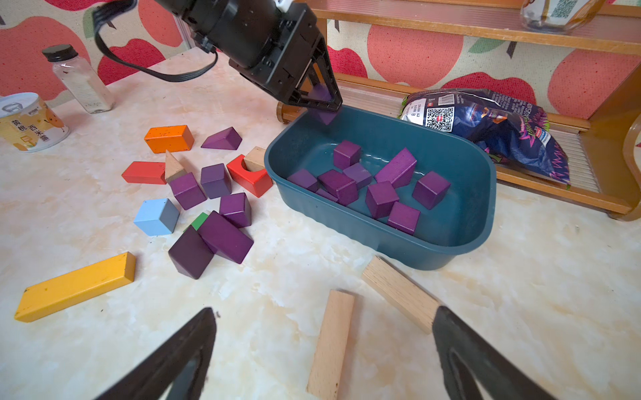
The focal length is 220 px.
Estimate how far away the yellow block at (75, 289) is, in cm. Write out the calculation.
True size ~ 3.2 cm
Edges: (69, 273), (80, 302)
Size in pixels = sqrt((80 - 69)**2 + (302 - 273)**2) = 31 px
Distance from the camera = focal length * true size / size in pixels = 220 * 3.2 / 31 = 22.7 cm
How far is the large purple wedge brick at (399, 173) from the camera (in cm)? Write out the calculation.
True size ~ 3.7 cm
Edges: (389, 162), (409, 183)
Size in pixels = sqrt((409 - 389)**2 + (183 - 162)**2) = 29 px
Distance from the camera = focal length * true size / size in pixels = 220 * 3.7 / 29 = 28.1 cm
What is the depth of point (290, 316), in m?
0.217
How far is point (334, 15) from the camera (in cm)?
30.3
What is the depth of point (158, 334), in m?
0.210
